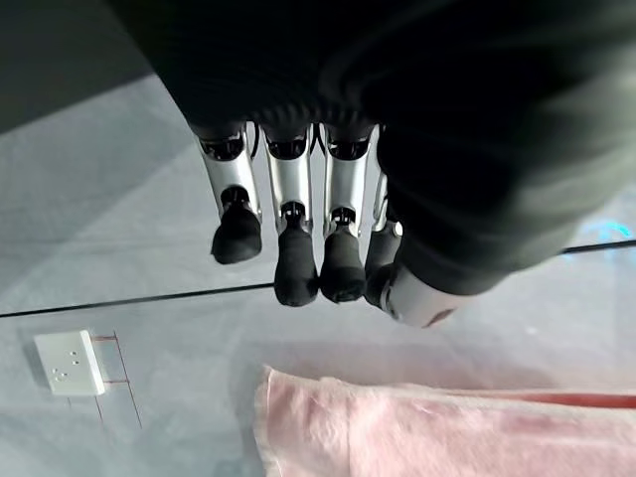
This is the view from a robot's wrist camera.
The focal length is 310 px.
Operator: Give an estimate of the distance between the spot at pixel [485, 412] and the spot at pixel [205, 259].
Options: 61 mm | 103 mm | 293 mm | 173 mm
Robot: 293 mm
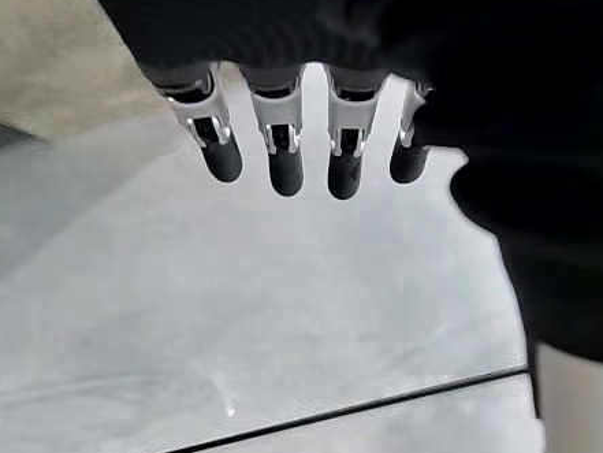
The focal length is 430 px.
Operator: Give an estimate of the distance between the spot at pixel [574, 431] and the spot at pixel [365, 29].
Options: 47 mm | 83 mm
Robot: 83 mm
